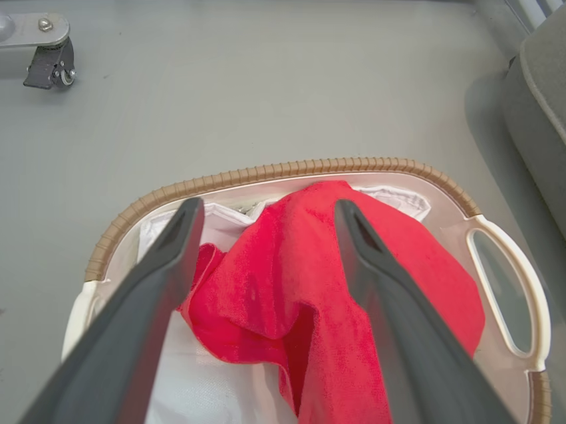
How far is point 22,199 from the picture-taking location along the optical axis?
0.332 metres

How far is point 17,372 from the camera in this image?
287 millimetres

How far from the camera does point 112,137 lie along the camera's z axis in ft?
1.235

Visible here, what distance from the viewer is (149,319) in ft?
0.220

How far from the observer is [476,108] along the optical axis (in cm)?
53.1

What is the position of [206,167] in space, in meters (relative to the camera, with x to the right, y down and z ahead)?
(-0.093, -0.055, 0.392)

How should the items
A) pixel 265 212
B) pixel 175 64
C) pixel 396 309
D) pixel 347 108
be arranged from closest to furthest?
pixel 396 309 → pixel 265 212 → pixel 175 64 → pixel 347 108

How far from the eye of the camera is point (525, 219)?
1.569 ft

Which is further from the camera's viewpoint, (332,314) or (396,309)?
(332,314)

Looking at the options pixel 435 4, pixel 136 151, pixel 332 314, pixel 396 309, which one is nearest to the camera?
pixel 396 309

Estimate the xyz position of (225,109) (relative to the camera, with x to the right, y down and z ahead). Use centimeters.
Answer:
(-7.7, -13.9, 42.5)

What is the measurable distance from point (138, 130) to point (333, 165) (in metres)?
0.262

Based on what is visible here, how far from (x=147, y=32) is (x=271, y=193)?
1.164 ft

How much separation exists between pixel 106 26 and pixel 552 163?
61.9 cm

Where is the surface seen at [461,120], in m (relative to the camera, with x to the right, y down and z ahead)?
(0.278, -0.143, 0.514)

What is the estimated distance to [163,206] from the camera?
0.221 meters

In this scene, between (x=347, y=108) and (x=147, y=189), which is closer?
(x=147, y=189)

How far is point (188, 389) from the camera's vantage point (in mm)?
244

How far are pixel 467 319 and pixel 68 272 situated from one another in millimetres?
354

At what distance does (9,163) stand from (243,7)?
401mm

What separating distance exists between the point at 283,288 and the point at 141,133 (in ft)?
0.950

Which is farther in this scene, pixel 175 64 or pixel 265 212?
pixel 175 64

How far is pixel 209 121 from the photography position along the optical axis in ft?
1.358
